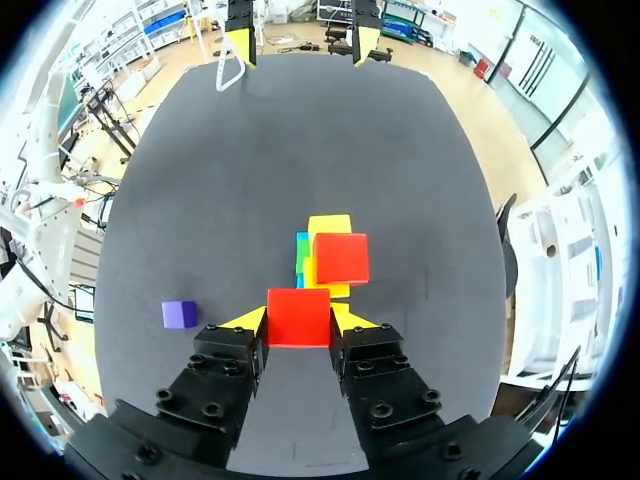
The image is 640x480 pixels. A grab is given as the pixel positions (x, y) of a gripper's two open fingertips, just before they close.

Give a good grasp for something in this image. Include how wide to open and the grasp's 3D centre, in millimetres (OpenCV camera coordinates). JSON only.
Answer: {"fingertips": [[172, 298], [194, 334]], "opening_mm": 51, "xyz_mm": [-144, 97, 202]}

